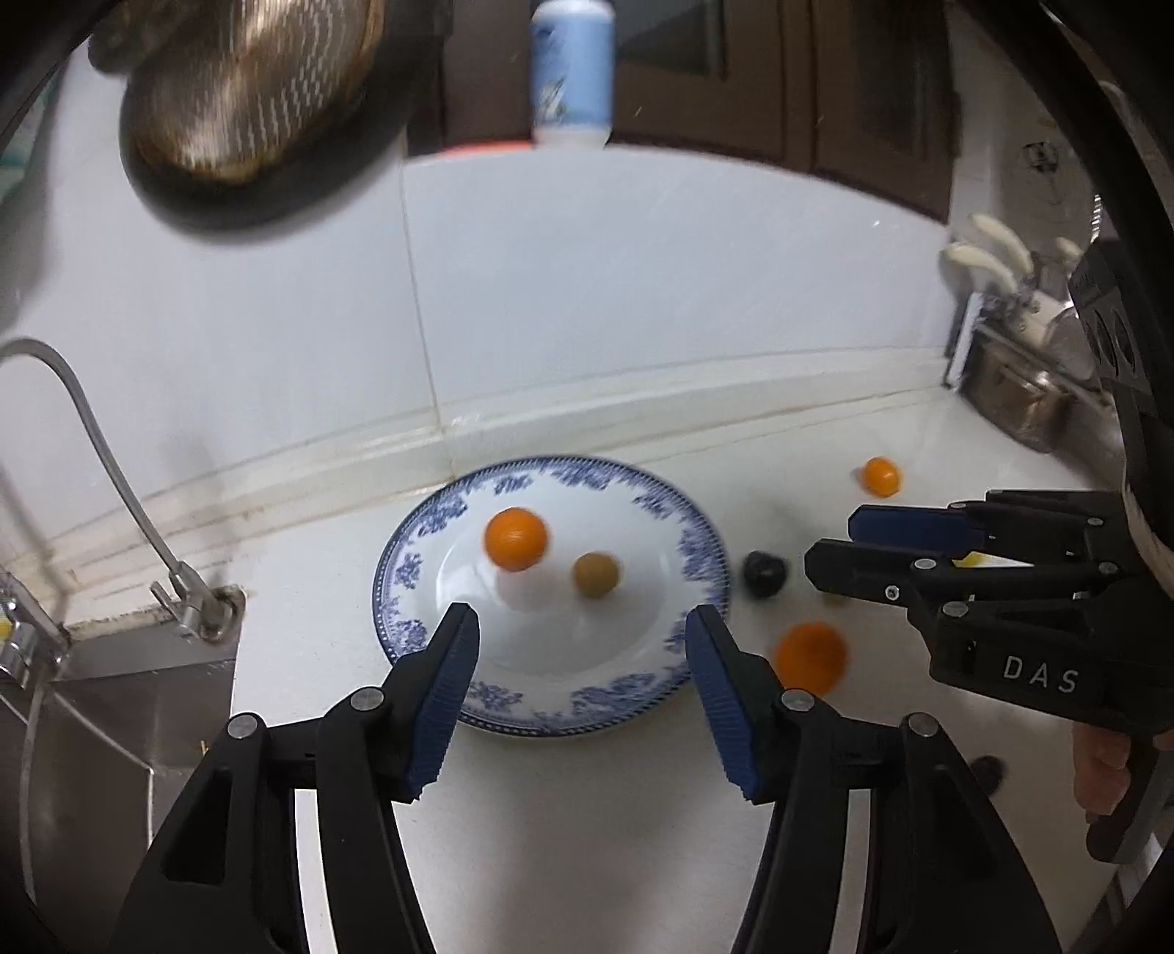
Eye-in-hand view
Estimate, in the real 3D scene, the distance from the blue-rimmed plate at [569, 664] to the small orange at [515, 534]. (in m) 0.077
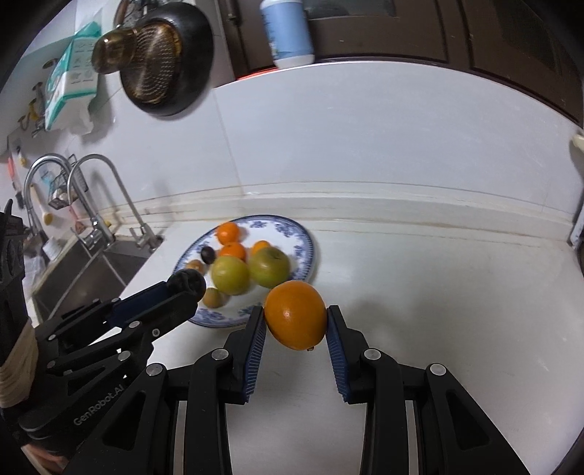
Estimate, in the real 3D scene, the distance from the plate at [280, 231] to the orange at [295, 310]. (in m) 0.255
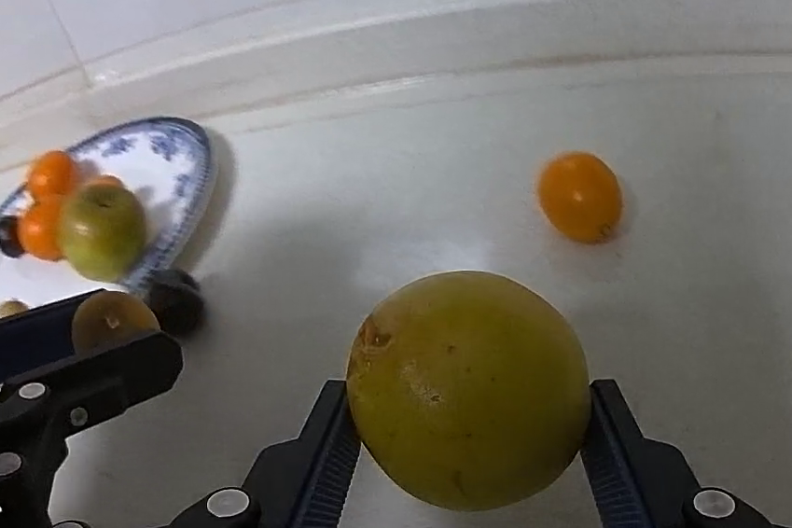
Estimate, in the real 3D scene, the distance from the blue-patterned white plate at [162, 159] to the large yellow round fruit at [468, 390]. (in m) 0.308
